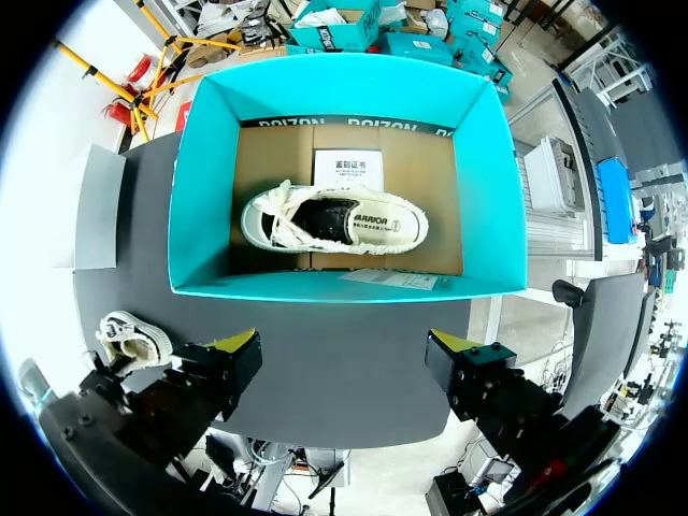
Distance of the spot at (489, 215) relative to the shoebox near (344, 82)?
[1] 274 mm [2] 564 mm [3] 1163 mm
1

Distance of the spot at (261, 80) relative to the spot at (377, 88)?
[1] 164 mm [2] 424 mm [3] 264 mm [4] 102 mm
1

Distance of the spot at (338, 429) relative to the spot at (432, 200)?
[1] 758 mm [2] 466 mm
2

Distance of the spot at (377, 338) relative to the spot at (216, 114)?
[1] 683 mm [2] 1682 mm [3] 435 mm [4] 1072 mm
3

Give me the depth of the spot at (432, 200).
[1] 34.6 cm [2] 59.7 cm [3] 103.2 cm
1

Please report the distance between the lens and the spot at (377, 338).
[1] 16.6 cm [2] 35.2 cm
2

